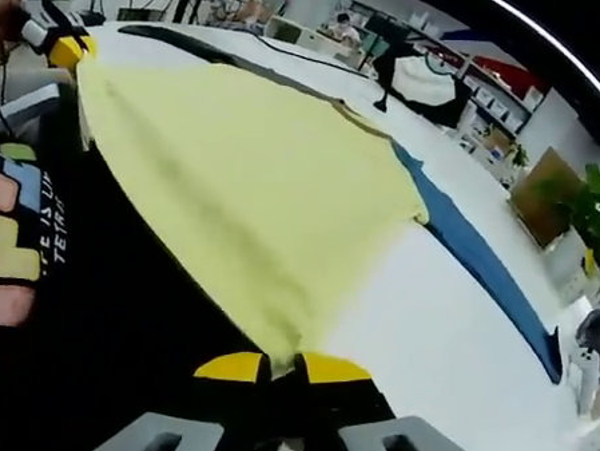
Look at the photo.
<question>Depth to the spot at 390,78, please. Report lengths in cm. Round it. Leave out the unit.</question>
<answer>109</answer>
<question>does the spot at 442,35 sit closer to the lens than the spot at 334,288 does
(yes/no)</question>
<answer>No</answer>
<question>Can you tell how far the spot at 397,404 is from the camera? Report lengths in cm. Round it. Leave out the unit.</question>
<answer>12</answer>
<question>Which one is closer up, the spot at 366,276 or the spot at 348,327?</question>
<answer>spot at 348,327</answer>
<question>What's the depth to the spot at 420,225? Report lengths in cm. Round it. Leave out the unit.</question>
<answer>28</answer>
